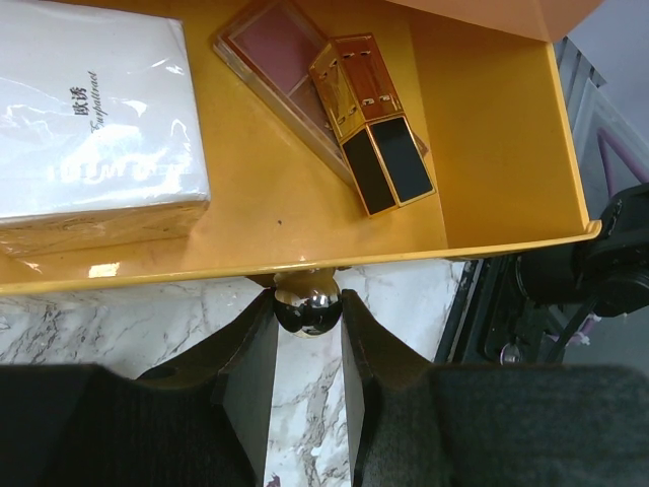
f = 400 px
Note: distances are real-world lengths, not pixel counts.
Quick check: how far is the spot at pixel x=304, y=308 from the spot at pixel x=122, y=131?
7.2 centimeters

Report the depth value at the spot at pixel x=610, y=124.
51.6 centimeters

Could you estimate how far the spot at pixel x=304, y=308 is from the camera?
12.4 centimeters

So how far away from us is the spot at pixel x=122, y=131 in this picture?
10.5 centimeters

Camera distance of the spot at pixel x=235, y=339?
9.6 centimeters

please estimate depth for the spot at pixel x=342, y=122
17.1 centimeters

